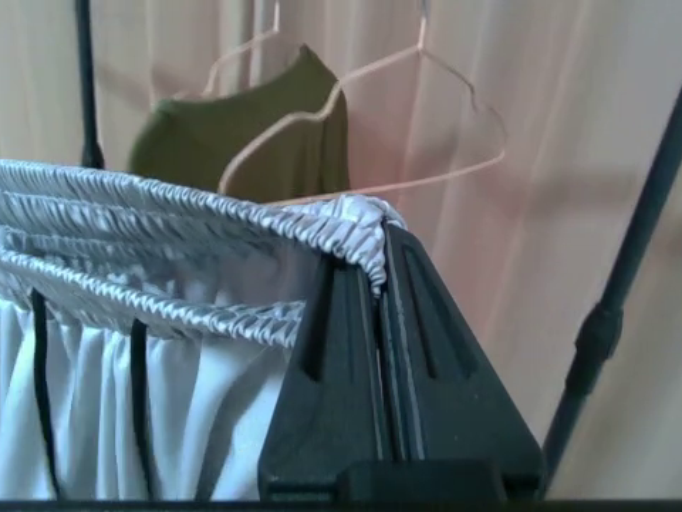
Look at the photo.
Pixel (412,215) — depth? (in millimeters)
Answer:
I'd say 743 millimetres.
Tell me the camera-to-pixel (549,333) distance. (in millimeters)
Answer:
About 712 millimetres from the camera.
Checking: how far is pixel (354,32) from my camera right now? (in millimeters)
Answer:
Estimated at 665 millimetres.
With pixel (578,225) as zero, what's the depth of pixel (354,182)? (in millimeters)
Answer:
Estimated 102 millimetres.
